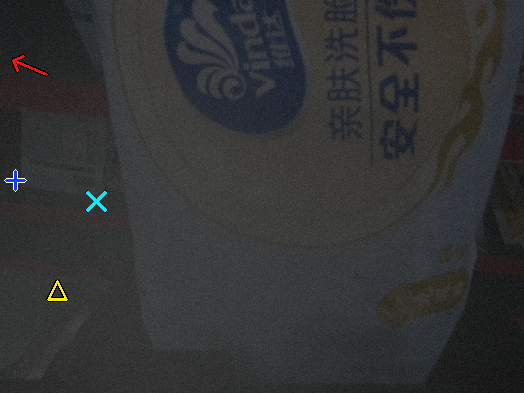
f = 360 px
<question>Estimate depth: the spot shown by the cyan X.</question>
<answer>About 75.4cm.</answer>
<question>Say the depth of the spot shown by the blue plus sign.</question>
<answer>Estimated at 75.8cm.</answer>
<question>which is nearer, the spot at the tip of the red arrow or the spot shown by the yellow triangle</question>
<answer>The spot at the tip of the red arrow.</answer>
